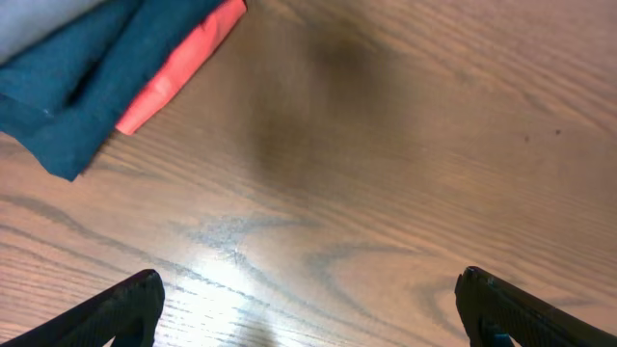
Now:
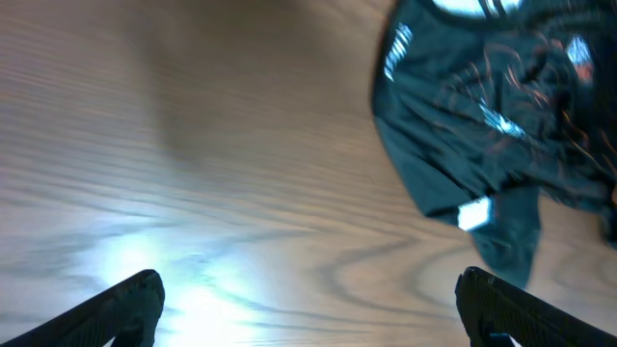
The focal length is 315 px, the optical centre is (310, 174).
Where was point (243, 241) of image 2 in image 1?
[357, 248]
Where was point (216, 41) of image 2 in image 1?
[354, 90]
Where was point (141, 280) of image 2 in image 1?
on the gripper
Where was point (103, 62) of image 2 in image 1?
[278, 99]
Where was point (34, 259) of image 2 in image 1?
[210, 232]
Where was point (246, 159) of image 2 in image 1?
[367, 180]
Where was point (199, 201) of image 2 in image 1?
[327, 208]
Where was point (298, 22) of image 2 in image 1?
[417, 78]
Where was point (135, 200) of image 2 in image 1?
[282, 199]
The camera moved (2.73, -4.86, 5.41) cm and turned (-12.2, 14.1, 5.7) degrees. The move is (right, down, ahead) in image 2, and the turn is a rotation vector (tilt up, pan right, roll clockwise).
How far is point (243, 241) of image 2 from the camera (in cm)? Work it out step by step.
In image 1: (357, 248)
Lens distortion: small
With the camera's turn undone = (357, 248) rotated by (12.2, -14.1, -5.7) degrees = (282, 178)
Disparity in y = 178 - 241 = -63 px
Pixels from centre = 178 - 174 = 4 px
Depth = (focal length × move down - pixels from centre × move ahead) / disparity = (315 × (-4.86) - 4 × 5.41) / (-63) = (-1530.9 - 21.64) / (-63) = -1552.54 / (-63) = 24.6 cm
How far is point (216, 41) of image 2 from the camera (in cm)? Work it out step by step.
In image 1: (354, 90)
Lens distortion: small
With the camera's turn undone = (354, 90) rotated by (12.2, -14.1, -5.7) degrees = (263, 12)
Disparity in x = 263 - 216 = 47 px
Pixels from centre = 263 - 310 = -47 px
Depth = (focal length × move right - pixels from centre × move ahead) / disparity = (315 × 2.73 - (-47) × 5.41) / 47 = (859.95 - (-254.27)) / 47 = 1114.22 / 47 = 23.7 cm
